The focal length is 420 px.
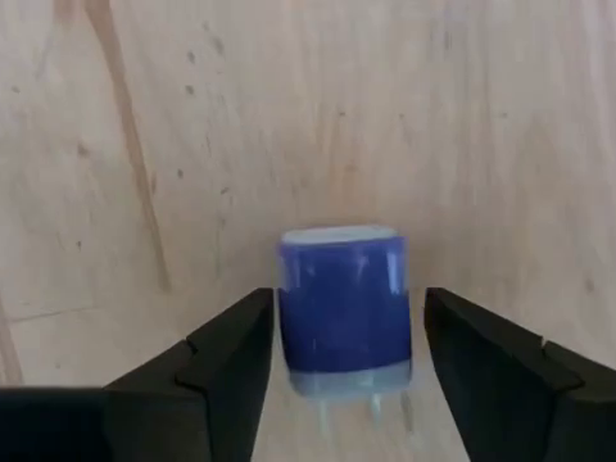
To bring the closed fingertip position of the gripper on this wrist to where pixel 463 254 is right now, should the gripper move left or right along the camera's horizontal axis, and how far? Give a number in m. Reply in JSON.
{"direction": "right", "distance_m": 0.031}

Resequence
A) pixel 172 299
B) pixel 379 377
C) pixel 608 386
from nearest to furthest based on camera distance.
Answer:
pixel 608 386, pixel 379 377, pixel 172 299

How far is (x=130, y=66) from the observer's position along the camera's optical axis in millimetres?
105

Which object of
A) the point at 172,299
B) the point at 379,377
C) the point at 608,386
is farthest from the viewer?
the point at 172,299

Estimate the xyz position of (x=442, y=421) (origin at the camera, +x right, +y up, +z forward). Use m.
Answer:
(0.039, -0.055, 0.119)

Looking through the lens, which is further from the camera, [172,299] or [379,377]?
[172,299]

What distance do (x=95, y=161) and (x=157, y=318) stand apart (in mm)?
45

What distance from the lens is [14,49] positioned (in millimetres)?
104

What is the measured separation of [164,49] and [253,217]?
0.156 feet

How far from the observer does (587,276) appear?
11.4 cm

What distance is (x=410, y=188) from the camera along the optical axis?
110 mm

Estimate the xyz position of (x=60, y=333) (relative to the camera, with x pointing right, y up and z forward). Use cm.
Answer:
(-6.8, -2.8, 11.5)

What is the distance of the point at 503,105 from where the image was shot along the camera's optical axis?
107 mm

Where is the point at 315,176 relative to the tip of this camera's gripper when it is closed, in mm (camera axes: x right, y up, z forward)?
(-9, 33, 0)

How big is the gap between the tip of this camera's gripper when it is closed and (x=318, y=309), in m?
0.020

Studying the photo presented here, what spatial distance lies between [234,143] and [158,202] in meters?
0.025

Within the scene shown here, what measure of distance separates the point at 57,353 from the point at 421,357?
0.102 m

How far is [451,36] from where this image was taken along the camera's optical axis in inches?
4.11

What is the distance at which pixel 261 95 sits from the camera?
4.18 inches

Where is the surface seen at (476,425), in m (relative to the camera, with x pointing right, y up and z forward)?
(0.033, -0.038, 0.081)

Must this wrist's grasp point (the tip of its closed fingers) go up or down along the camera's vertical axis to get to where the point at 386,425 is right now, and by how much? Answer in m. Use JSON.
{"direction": "down", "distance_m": 0.037}

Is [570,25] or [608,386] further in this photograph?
[570,25]

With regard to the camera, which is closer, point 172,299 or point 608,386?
point 608,386

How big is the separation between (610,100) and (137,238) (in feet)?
0.422

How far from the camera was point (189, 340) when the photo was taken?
75 mm

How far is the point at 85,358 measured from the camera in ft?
0.381
